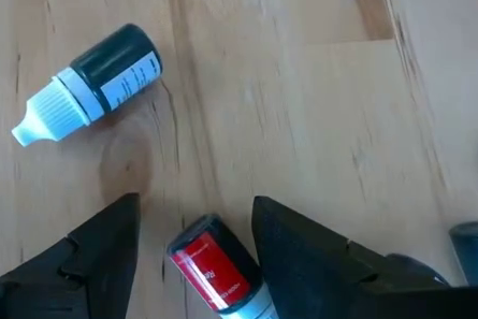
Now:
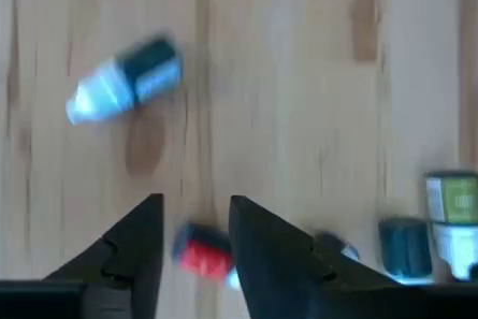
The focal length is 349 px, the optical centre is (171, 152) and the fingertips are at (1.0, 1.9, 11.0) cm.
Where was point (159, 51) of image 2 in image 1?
[127, 40]
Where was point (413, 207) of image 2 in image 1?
out of view
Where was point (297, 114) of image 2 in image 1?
[313, 106]
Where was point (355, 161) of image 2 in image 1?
[398, 157]
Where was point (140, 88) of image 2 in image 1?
[108, 90]
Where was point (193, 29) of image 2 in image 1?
[169, 24]
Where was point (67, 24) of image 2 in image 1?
[10, 33]
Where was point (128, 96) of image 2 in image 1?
[95, 104]
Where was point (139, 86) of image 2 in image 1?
[106, 87]
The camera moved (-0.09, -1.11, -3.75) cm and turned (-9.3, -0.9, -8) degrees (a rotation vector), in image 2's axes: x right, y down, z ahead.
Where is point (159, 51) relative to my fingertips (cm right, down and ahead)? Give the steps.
Match in image 1: (127, 40)
Lens distortion: small
Corrected for the turn = (127, 40) rotated by (9.3, 0.9, 8) degrees = (151, -31)
Disparity in y = -31 - 51 = -82 px
Pixels from centre = -31 - 152 = -183 px
Depth = (focal length × move down - pixels from centre × move ahead) / disparity = (349 × (-1.11) - (-183) × (-3.75)) / (-82) = (-387.39 - 686.25) / (-82) = -1073.64 / (-82) = 13.1 cm
Right of the camera = (x - centre x) × depth / focal length = (159 - 171) × 13.1 / 349 = -0.5 cm
Down from the camera = (y - centre y) × depth / focal length = (51 - 152) × 13.1 / 349 = -3.8 cm
Offset = (right, down, depth) - fingertips = (-0.5, -3.8, 13.1) - (1.0, 1.9, 11.0) = (-1.5, -5.7, 2.1) cm
Between the fingers? no
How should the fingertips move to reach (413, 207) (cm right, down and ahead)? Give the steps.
Match in image 1: out of view, so can't triangulate
Estimated depth ≈ 16.2 cm
Right of the camera ≈ 11.4 cm
Down from the camera ≈ 2.6 cm
Offset = (right, down, depth) - fingertips = (11.4, 2.6, 16.2) - (1.0, 1.9, 11.0) = (10.4, 0.7, 5.2) cm
Between the fingers? no
